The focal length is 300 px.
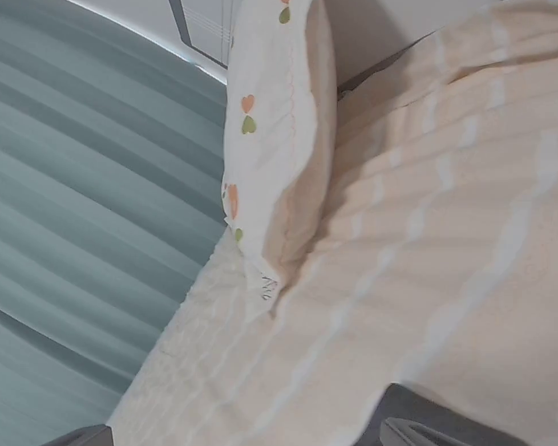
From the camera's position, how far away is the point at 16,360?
1180mm

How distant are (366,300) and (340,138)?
283 millimetres

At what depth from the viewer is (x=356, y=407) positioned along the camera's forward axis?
147 millimetres

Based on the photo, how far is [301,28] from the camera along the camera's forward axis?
27.7 centimetres

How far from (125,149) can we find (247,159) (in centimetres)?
108.1

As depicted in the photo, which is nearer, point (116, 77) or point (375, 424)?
point (375, 424)

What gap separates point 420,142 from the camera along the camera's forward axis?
26.1cm

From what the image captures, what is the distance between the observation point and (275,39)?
299 millimetres

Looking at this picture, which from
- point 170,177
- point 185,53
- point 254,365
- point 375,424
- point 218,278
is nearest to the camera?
point 375,424

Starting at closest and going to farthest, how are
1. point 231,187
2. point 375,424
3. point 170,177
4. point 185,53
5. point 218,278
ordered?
1. point 375,424
2. point 231,187
3. point 218,278
4. point 185,53
5. point 170,177

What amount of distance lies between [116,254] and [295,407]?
1305 mm

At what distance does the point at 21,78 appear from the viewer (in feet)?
3.30

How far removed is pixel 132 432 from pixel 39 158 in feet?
4.04

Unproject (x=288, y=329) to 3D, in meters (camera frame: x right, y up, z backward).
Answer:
(0.011, -0.097, -0.261)

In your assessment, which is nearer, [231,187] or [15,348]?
[231,187]

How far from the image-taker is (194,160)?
4.182ft

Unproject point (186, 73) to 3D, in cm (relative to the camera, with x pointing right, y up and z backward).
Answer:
(-37.3, 65.3, -119.0)

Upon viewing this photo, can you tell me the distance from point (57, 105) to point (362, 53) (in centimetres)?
130.0

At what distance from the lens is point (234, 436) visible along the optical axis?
0.22 metres

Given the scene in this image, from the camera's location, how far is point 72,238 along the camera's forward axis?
1181 mm

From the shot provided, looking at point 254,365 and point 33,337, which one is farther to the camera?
point 33,337

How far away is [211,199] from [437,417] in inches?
50.43

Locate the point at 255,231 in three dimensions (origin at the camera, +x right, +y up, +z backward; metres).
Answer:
(-0.026, -0.009, -0.327)
